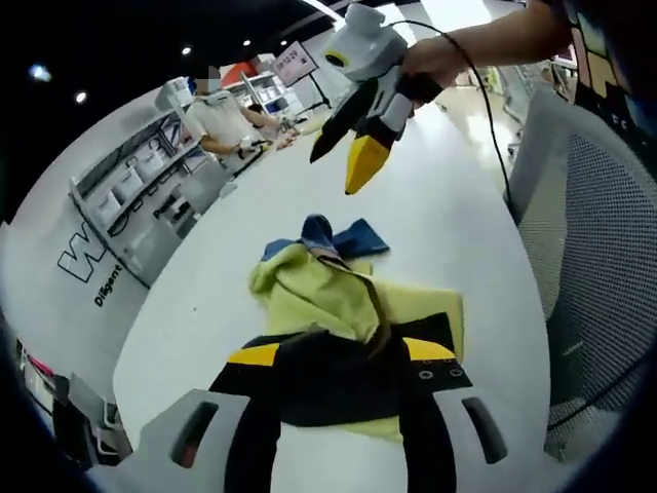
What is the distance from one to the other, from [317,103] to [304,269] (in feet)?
6.904

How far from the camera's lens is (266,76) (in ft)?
10.257

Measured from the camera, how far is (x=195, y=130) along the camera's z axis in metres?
1.102

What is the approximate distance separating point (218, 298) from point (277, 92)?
4.677 meters

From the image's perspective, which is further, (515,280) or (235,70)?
(235,70)

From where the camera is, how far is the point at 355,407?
0.514 ft

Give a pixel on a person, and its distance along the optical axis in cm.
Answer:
(221,123), 114.1 cm

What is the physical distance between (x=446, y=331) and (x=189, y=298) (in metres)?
0.547

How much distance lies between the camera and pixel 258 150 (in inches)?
48.09

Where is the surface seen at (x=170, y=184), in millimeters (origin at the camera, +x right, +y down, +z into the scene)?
(-2121, -802, 2172)

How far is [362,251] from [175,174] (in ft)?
10.053

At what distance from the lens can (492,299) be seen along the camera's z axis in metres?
0.168

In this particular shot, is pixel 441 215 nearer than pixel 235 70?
Yes

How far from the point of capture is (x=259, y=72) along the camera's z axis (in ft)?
11.381

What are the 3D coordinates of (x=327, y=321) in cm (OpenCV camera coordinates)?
(-0.6, 8.1, 22.3)

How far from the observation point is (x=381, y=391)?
6.24 inches

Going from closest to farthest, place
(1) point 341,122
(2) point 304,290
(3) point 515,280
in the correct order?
(3) point 515,280
(1) point 341,122
(2) point 304,290

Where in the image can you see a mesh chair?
[595,257]

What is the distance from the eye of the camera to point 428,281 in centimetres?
22.0
